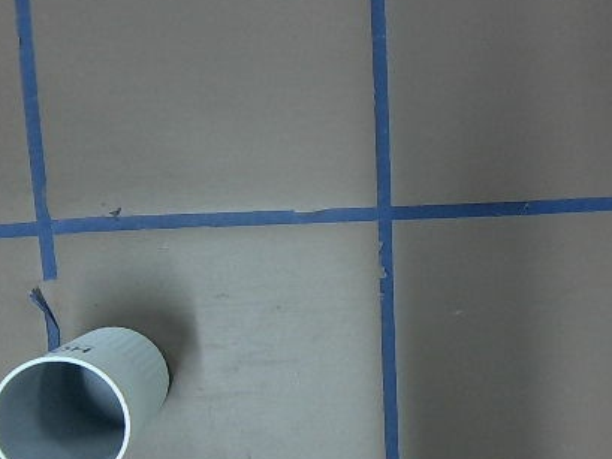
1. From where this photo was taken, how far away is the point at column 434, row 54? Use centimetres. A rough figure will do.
47 cm
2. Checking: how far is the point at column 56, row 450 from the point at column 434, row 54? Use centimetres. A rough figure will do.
36 cm
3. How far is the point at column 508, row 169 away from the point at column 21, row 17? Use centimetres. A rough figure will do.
35 cm
